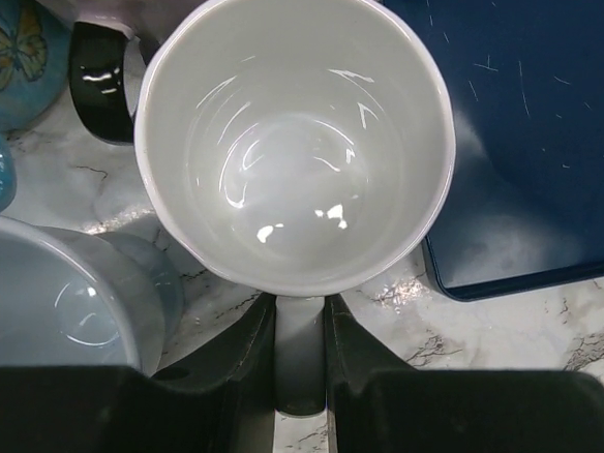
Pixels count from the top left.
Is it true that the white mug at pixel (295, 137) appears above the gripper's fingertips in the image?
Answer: yes
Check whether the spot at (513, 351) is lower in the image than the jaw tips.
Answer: yes
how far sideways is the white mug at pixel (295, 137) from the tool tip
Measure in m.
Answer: 0.002 meters left
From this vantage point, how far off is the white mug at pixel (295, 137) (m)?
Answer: 0.134 meters
